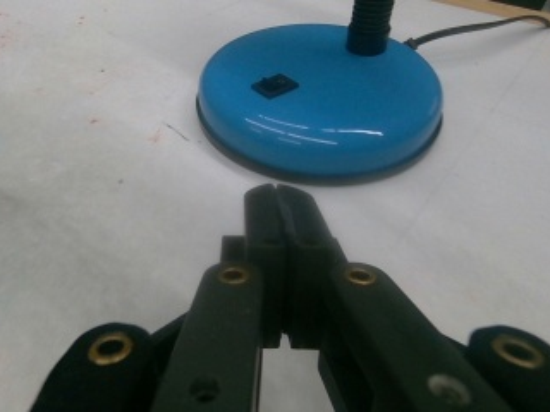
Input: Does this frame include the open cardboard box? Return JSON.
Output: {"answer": false}
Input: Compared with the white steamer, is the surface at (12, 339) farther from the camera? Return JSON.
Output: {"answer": null}
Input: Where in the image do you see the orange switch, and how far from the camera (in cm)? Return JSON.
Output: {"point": null, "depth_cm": null}
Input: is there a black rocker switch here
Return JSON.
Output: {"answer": true}
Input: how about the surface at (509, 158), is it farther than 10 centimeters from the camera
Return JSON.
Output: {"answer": true}
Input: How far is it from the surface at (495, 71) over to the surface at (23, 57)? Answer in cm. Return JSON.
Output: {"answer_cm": 34.4}
